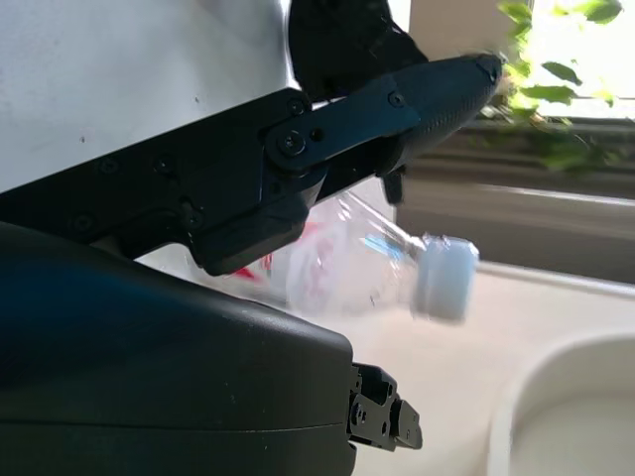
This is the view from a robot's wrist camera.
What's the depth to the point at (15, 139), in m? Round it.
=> About 0.15m.
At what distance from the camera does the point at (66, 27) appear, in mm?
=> About 166mm.
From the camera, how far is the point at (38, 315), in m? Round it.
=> About 0.05m.
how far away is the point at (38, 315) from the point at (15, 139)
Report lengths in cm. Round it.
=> About 15cm.
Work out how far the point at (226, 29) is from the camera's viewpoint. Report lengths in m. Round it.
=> About 0.26m.
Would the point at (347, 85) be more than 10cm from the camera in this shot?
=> Yes.
